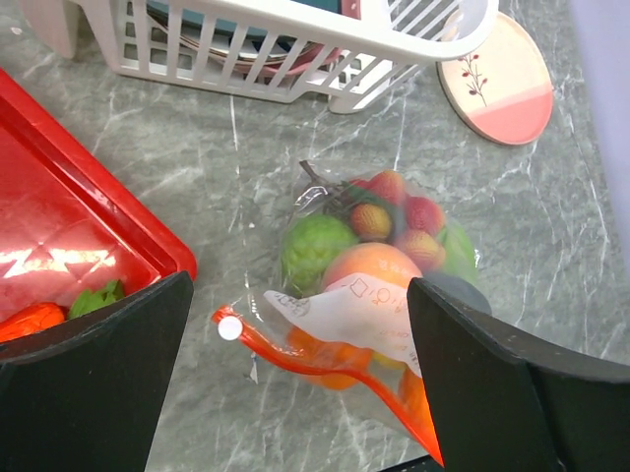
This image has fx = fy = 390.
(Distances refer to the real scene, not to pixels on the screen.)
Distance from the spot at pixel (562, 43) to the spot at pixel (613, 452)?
77.5 centimeters.

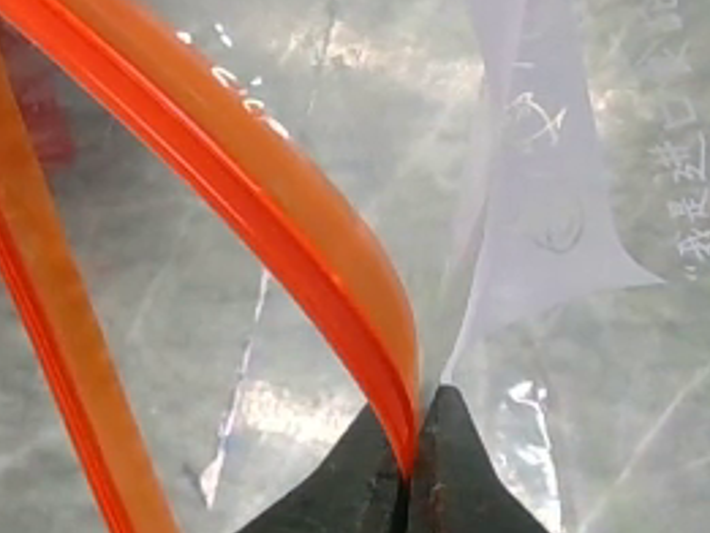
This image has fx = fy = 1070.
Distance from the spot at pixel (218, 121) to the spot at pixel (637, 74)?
20.8 centimeters.

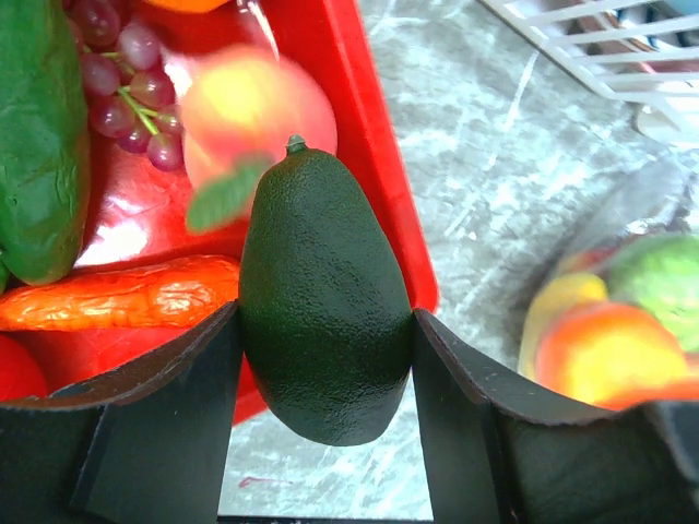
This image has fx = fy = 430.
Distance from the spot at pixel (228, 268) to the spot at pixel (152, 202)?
5.8 centimeters.

